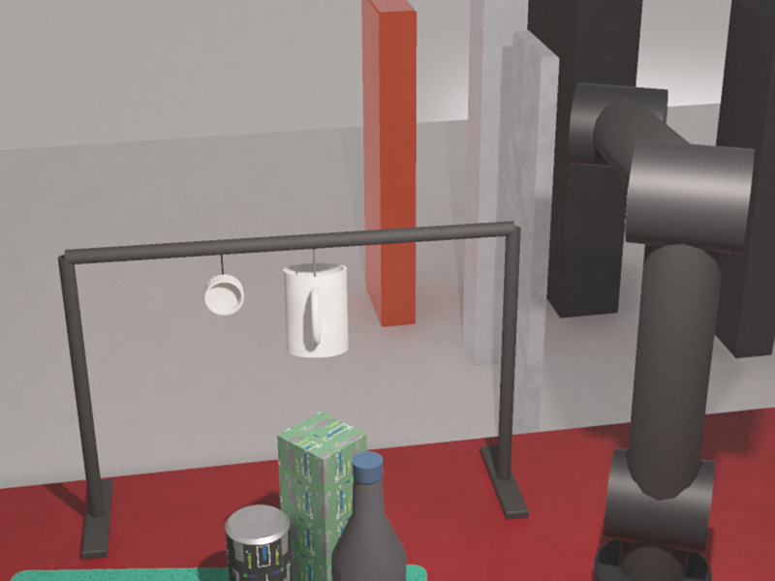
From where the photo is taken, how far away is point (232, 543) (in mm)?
1477

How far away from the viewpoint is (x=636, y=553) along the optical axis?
1.497m

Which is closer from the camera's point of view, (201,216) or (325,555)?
(325,555)

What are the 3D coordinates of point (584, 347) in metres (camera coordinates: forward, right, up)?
(4.006, 0.604, -0.174)

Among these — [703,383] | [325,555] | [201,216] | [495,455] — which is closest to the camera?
[703,383]

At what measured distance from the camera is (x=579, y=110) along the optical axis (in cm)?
164.3

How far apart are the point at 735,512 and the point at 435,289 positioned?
271.6 cm

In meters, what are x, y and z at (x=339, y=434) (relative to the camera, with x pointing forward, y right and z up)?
(1.479, -0.054, -0.163)

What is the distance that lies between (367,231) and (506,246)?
173mm

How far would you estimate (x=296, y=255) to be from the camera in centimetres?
463.3

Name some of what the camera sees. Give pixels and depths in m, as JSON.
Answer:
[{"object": "cap", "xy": [224, 294], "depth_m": 1.570}]

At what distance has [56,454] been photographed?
11.426 feet

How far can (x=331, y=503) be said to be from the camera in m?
1.470

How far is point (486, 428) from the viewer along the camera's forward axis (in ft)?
11.772

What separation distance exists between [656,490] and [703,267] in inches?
11.25

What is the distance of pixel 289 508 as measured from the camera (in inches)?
59.51

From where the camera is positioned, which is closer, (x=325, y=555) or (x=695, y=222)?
(x=695, y=222)

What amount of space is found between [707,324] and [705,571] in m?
0.355
